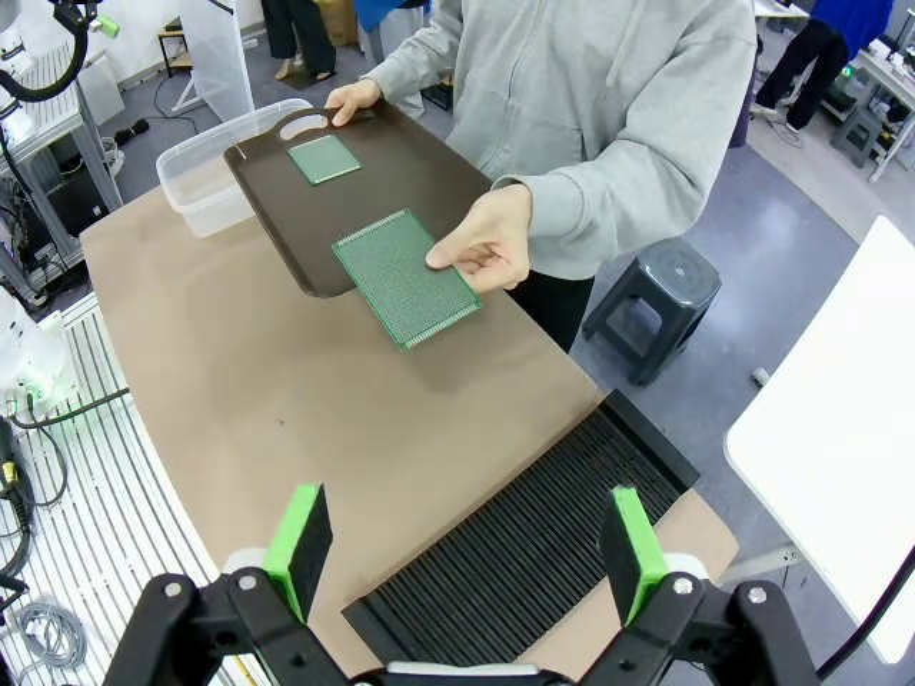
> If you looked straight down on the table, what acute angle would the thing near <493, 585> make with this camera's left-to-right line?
40°.
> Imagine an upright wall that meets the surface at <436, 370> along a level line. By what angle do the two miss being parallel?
90°.
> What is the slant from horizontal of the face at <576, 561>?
1°.
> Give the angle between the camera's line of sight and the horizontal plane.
59°.
